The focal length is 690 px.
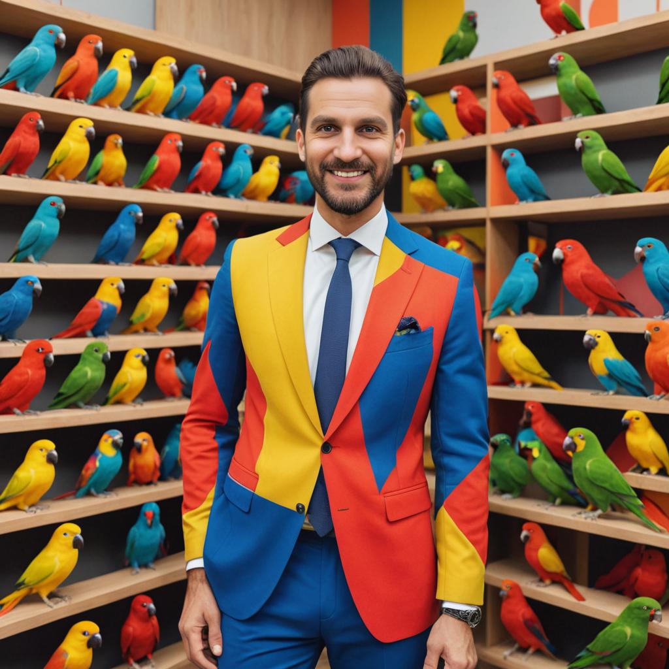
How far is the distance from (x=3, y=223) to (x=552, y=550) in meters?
2.13

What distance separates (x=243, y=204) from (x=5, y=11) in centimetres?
99

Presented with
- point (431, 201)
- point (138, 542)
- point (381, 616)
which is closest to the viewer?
point (381, 616)

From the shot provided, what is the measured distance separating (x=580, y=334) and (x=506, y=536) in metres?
0.81

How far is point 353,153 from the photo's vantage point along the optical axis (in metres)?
1.18

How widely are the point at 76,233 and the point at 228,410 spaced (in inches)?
55.9

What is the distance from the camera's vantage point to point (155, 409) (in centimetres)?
240

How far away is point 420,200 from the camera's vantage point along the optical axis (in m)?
2.81

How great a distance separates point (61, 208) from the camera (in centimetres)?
219

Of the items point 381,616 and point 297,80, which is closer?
point 381,616

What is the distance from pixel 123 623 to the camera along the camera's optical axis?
255 centimetres

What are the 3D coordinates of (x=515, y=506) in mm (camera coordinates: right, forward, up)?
(613, 2326, -584)

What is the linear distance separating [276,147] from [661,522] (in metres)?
1.94

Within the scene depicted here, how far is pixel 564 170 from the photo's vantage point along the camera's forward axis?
2.60 metres

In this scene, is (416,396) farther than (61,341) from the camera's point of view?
No

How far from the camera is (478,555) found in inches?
48.5

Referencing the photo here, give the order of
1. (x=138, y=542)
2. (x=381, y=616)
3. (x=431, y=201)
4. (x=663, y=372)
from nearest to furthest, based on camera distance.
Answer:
(x=381, y=616) → (x=663, y=372) → (x=138, y=542) → (x=431, y=201)

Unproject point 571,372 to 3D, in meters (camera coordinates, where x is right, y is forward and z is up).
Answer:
(0.89, 2.56, -0.14)

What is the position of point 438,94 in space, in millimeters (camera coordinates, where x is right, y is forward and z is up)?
(451, 2988, 1046)

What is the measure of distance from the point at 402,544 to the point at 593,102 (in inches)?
67.8

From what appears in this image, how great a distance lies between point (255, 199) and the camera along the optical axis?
280cm

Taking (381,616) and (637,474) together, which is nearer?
(381,616)

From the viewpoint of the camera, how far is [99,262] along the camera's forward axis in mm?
2453
